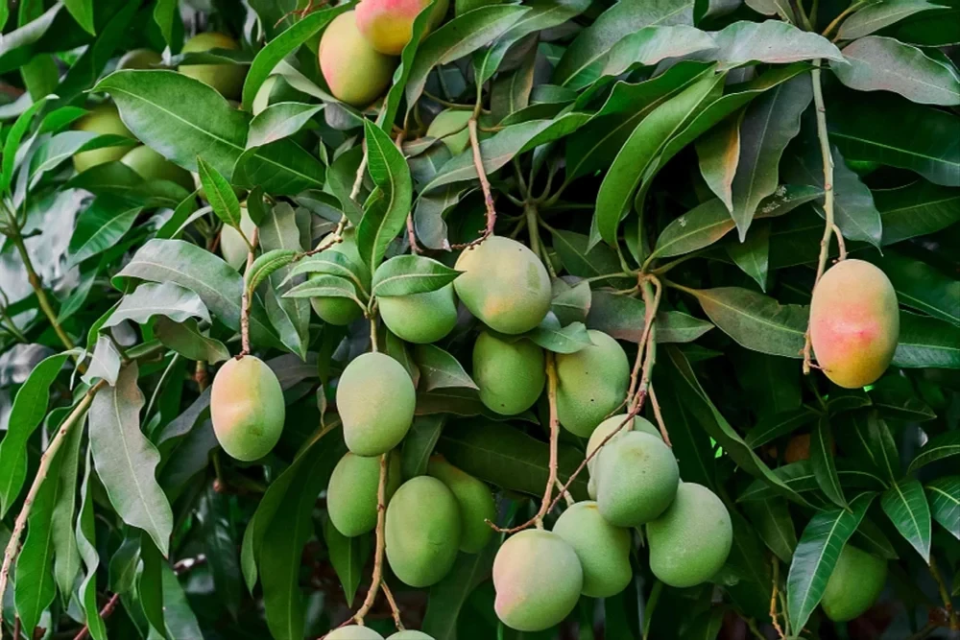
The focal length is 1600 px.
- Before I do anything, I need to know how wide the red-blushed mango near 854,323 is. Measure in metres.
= 0.07
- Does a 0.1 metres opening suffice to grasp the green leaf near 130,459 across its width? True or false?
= true
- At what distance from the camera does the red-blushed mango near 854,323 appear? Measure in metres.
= 1.23
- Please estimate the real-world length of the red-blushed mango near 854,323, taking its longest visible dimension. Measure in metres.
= 0.10
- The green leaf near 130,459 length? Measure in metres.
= 0.17
